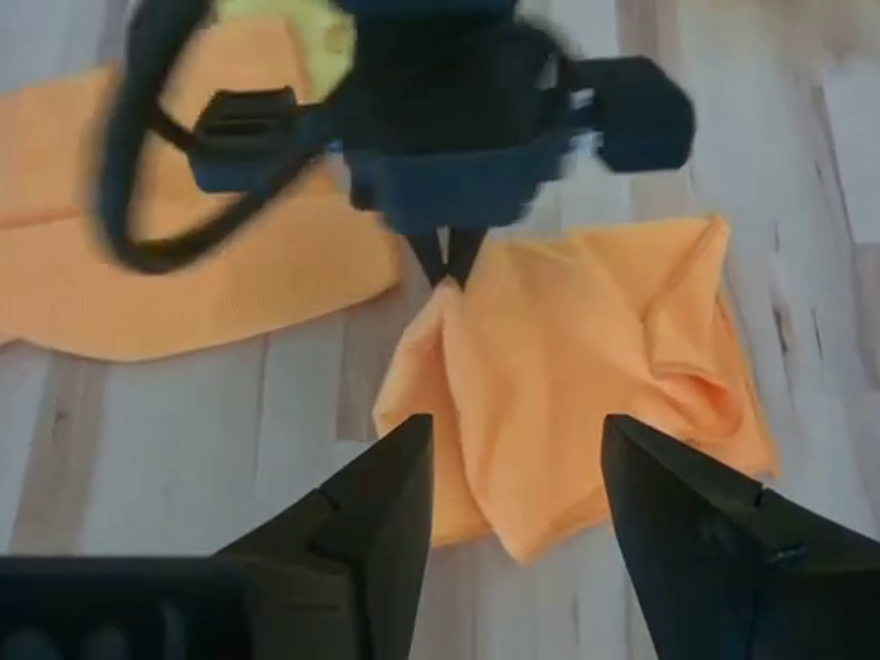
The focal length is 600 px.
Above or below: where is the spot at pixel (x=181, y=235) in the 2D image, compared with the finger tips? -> The spot at pixel (x=181, y=235) appears above the finger tips in the 2D image.
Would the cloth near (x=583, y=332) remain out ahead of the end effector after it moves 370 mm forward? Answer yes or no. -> no
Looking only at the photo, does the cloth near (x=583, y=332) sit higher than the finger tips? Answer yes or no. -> Yes.
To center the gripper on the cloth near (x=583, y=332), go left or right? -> Hmm, right.
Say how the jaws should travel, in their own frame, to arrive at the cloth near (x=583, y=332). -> You'd move 58 mm to the right, 62 mm down and 222 mm forward.
